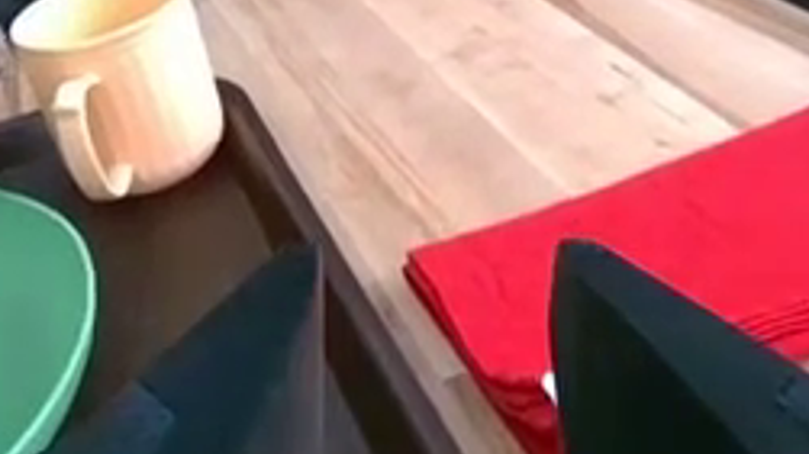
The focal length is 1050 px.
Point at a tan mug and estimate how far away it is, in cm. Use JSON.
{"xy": [107, 43], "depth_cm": 46.0}
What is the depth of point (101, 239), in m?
0.484
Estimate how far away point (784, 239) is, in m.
0.382
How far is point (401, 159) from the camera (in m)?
0.498
